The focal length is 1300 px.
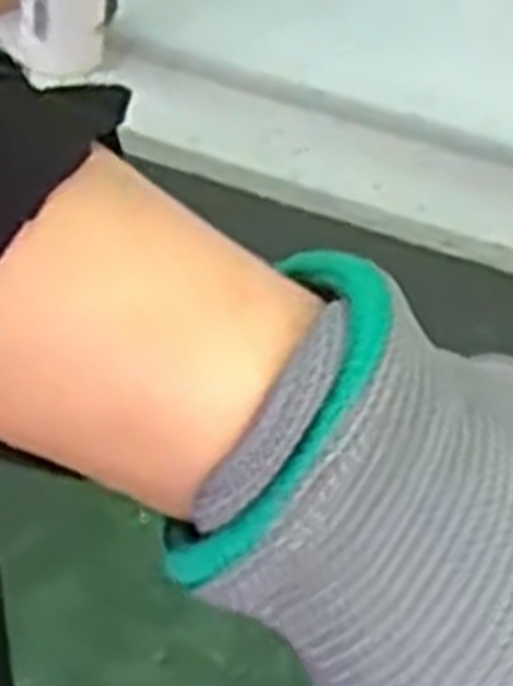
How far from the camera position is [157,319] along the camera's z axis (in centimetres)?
17.5

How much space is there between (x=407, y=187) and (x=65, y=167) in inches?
23.65

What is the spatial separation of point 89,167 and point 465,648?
83 mm

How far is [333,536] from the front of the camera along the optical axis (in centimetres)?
17.2

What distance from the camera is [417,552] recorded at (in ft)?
0.58

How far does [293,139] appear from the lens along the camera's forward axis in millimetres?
790

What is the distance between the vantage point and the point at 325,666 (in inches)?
7.25

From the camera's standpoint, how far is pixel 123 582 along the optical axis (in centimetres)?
48.8

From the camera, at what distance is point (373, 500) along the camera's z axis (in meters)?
0.17

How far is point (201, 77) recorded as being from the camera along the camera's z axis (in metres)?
0.84

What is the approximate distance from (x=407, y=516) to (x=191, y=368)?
0.112 ft

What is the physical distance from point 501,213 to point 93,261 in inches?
23.29

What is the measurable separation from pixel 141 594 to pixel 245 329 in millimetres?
325

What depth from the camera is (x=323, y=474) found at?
168 mm

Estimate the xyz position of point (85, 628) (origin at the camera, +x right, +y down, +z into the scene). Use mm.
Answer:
(-59, 98, 472)

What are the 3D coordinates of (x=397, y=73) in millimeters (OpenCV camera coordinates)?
(103, -195, 923)

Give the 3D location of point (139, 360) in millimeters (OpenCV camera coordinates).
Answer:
(-15, 2, 172)
